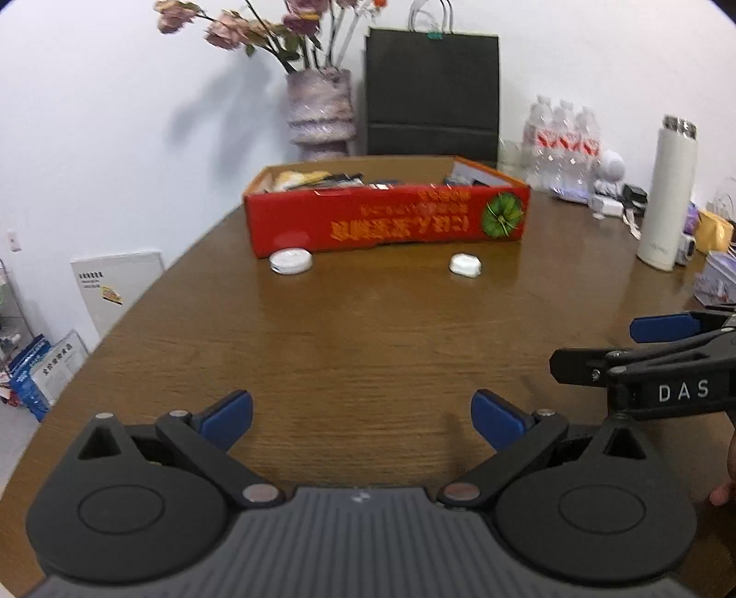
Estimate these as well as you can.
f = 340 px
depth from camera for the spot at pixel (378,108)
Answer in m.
The camera is 0.557 m from the spot at pixel (378,108).
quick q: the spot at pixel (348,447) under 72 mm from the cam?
No.
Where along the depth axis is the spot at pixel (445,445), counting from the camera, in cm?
Its depth is about 16.2 cm.
